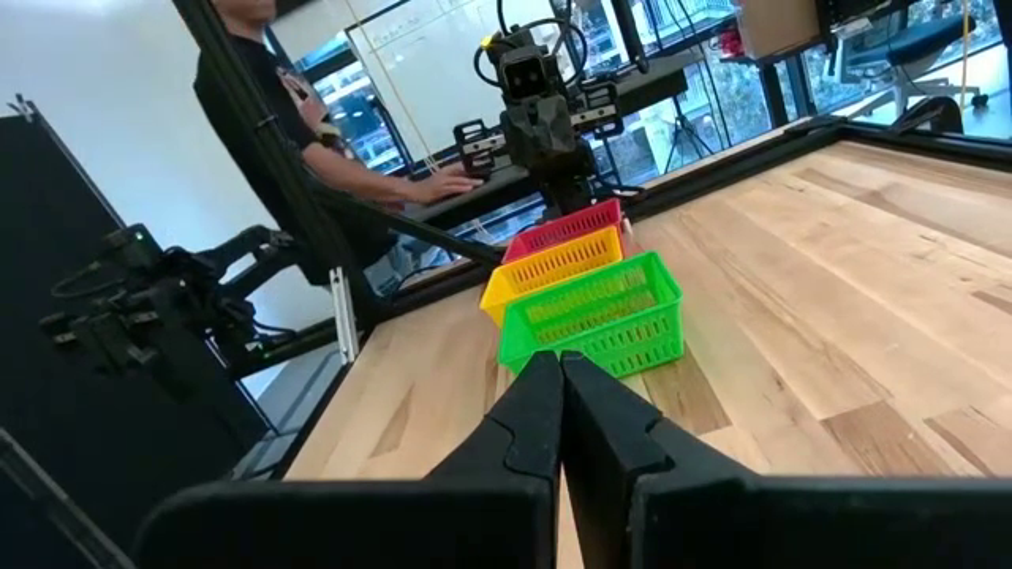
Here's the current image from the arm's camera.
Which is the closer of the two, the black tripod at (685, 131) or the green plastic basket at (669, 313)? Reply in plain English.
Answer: Depth-wise, of the black tripod at (685, 131) and the green plastic basket at (669, 313), the nearer is the green plastic basket.
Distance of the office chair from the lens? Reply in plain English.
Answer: The distance between the lens and the office chair is 264.5 centimetres.
